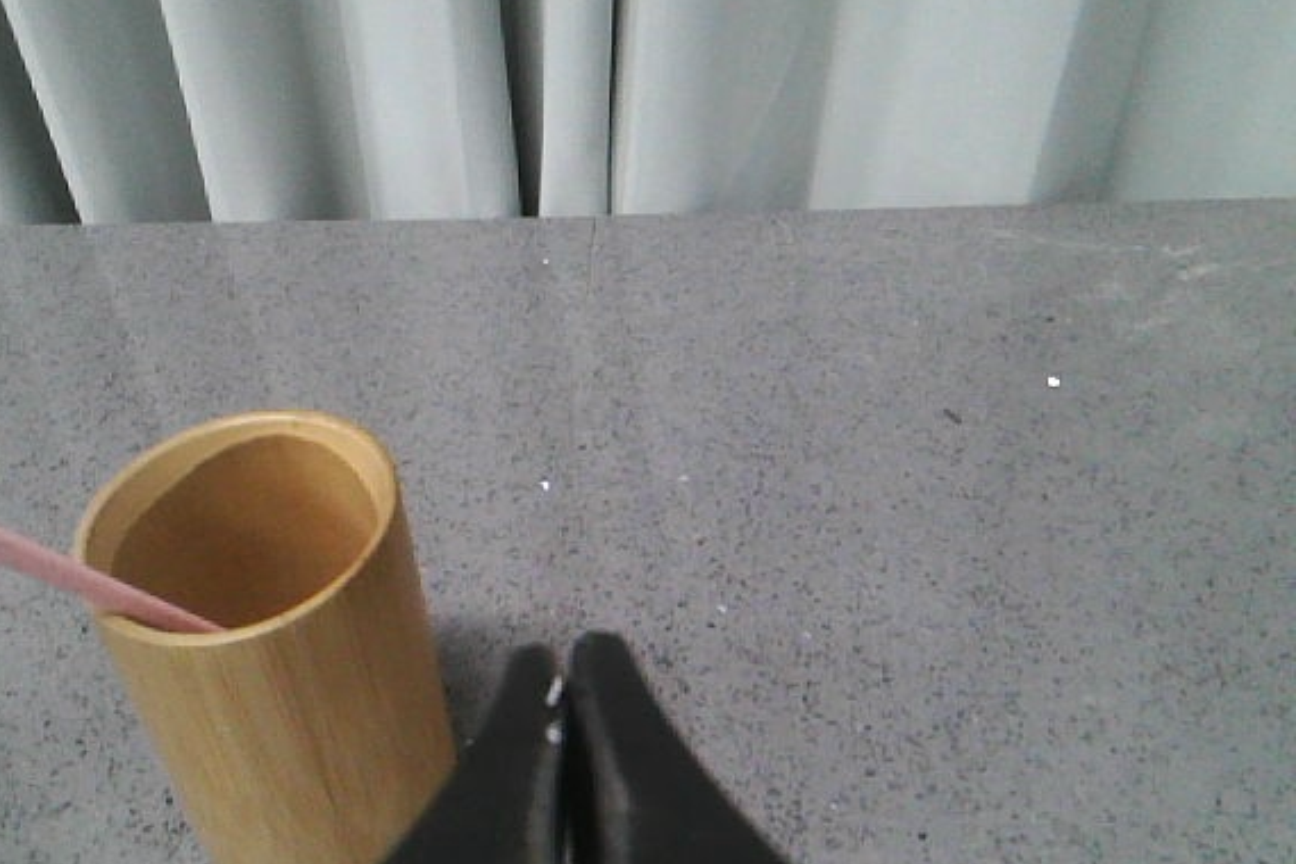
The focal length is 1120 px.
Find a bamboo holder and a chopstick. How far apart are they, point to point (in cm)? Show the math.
Bamboo holder: at (276, 662), depth ≈ 25.2 cm
Chopstick: at (10, 546), depth ≈ 22.6 cm
Offset in the image plane ≈ 5.5 cm
Depth offset = 25.2 - 22.6 = 2.6 cm
Total distance = √(offset in the image plane² + depth offset²) = √(5.5² + 2.6²) = 6.1 cm
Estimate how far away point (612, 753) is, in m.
0.088
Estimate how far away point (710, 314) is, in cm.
56.4
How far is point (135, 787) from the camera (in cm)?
36.8
